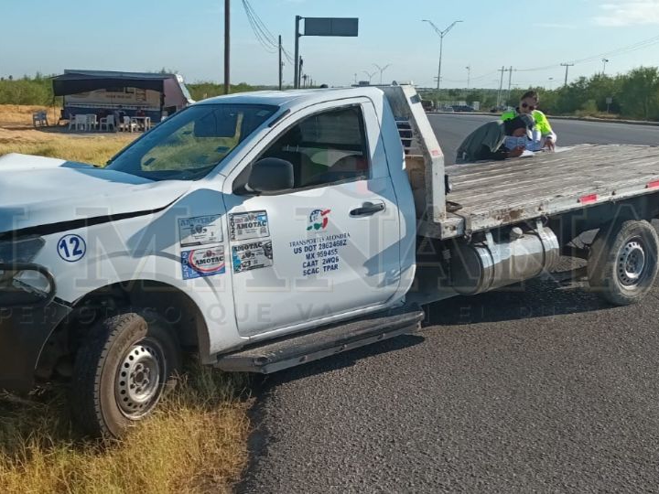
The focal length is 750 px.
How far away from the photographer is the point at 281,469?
4023 mm

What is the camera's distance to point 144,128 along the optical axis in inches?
1654

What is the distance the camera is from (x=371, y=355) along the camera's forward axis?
19.3ft

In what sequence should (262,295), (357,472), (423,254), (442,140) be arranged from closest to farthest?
(357,472), (262,295), (423,254), (442,140)

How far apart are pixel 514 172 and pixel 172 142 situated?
4063 mm

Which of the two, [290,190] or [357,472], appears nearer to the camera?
[357,472]

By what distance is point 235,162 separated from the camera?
4710 millimetres

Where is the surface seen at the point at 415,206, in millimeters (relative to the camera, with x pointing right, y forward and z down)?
(665, 5843, -314)

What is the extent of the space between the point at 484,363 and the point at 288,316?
1651 millimetres

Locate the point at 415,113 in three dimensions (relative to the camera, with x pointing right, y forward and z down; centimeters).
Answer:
(65, 578, -102)

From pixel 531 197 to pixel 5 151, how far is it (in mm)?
23917

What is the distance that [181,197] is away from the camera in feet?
14.4

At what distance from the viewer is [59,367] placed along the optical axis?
14.0 feet

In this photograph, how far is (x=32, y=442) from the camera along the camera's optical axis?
4016 millimetres

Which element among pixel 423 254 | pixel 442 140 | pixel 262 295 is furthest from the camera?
pixel 442 140

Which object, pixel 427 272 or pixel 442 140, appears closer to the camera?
pixel 427 272

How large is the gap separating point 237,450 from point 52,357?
1181 mm

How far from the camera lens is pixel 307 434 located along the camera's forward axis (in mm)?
4464

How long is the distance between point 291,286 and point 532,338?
2428 mm

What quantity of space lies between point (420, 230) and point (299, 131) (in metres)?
1.28

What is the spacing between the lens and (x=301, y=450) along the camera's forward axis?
426 centimetres

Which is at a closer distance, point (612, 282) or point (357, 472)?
point (357, 472)

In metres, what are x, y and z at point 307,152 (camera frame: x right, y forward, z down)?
(-0.15, 5.32, -0.67)
